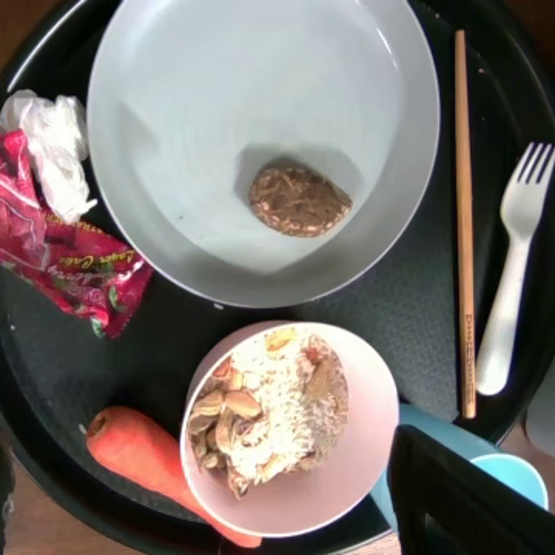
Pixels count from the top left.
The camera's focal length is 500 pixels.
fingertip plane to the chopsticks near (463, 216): 217 mm
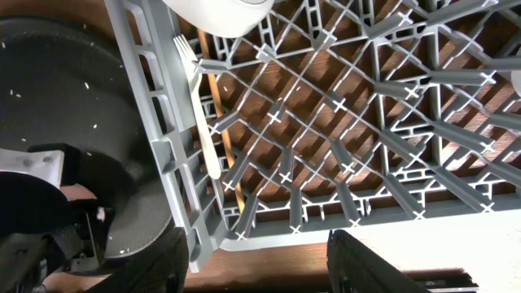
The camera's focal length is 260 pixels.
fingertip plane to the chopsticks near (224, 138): 207 mm
